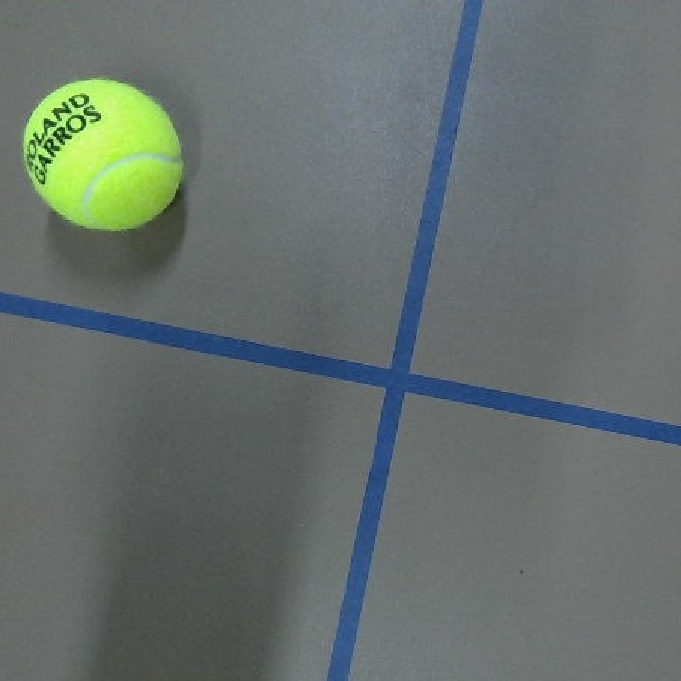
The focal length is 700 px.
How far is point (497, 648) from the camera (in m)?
0.348
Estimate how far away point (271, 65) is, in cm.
37.3
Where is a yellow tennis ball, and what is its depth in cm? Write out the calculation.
Pixel: (104, 154)
Endpoints: (27, 165), (179, 144)
Size in the image = √((179 - 27)² + (165 - 144)²) = 153 px
Actual size ≈ 6.5 cm
Depth = focal length × actual size / size in the image = 700 × 6.5 / 153 = 29.7 cm
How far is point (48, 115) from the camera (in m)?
0.301
